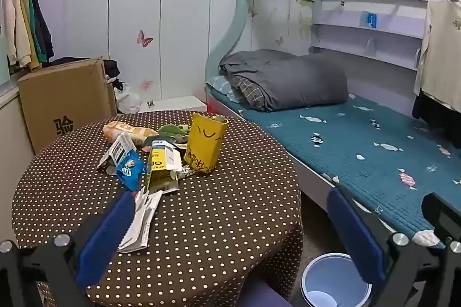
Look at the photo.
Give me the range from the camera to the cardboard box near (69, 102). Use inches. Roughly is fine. 35 in.
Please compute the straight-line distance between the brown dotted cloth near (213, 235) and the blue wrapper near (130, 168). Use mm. 184 mm.
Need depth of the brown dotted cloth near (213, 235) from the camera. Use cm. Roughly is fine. 27 cm.
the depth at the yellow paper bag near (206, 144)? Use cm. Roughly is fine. 37 cm.
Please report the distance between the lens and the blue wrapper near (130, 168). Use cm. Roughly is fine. 36 cm.
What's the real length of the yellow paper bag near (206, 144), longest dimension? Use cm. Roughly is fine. 10 cm.
